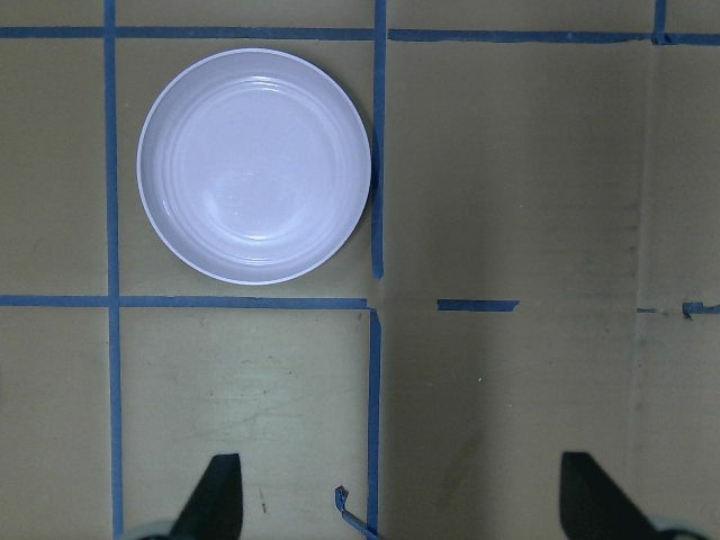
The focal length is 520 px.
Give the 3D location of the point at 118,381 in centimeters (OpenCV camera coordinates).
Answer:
(-22.9, 10.5, 48.4)

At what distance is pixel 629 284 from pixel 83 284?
1.639 ft

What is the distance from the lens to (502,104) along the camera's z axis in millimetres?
463

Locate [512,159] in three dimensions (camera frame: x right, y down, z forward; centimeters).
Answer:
(13.2, -9.9, 46.7)

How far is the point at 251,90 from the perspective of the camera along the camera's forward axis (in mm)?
457

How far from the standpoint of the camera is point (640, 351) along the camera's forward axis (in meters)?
0.48

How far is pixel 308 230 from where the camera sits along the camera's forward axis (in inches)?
18.34

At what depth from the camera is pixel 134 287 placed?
47.7 cm

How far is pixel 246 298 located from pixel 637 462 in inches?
15.57

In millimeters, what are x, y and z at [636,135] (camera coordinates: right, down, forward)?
(243, -120, 465)

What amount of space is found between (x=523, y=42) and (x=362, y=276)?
25.2 centimetres

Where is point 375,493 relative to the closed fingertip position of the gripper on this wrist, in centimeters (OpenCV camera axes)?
(-0.2, 15.3, 33.0)

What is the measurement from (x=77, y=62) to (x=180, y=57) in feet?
0.31

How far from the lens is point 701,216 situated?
18.50 inches

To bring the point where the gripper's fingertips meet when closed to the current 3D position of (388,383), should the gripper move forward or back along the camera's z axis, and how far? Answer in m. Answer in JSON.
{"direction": "forward", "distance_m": 0.322}

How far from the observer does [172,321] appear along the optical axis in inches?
18.87

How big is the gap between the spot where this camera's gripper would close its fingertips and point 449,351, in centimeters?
32.7

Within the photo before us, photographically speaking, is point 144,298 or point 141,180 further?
point 144,298

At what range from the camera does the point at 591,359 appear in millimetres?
480

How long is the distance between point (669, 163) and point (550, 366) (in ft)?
0.69

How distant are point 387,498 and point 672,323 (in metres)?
0.31

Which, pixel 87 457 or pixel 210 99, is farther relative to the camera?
pixel 87 457

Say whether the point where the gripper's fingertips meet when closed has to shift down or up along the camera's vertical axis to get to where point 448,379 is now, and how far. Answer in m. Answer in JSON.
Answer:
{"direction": "down", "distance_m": 0.044}

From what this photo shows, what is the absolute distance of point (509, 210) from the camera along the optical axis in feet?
1.54
